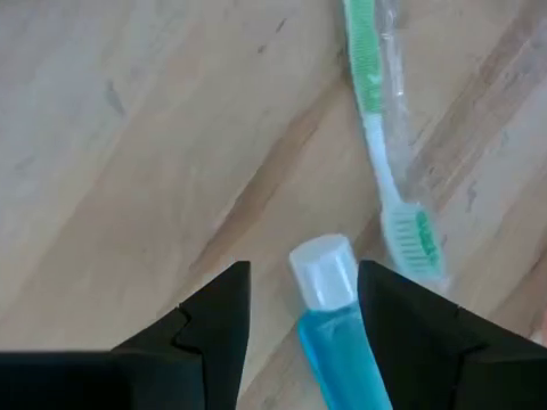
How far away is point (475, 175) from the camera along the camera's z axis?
5.73 inches

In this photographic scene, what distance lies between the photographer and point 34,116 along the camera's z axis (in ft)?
0.405

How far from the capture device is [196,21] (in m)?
0.125

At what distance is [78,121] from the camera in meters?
0.125

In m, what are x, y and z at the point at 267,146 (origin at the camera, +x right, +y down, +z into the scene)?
(-0.002, -0.021, 0.134)

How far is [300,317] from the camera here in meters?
0.145

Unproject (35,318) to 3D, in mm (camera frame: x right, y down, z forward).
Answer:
(-87, 42, 133)

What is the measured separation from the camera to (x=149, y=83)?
12.6 centimetres

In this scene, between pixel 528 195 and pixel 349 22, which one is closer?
pixel 349 22

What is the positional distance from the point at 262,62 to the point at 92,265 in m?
0.095

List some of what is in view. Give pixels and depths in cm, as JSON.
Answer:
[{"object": "loose blue tube", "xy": [325, 298], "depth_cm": 13.8}, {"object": "green toothbrush", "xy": [376, 139], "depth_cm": 13.8}]

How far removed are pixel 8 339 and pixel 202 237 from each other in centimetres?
8.1

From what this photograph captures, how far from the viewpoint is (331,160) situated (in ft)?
0.452

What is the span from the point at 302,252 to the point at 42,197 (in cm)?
9.5

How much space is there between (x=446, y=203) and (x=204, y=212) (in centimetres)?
9.4

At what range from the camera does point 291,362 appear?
0.148m
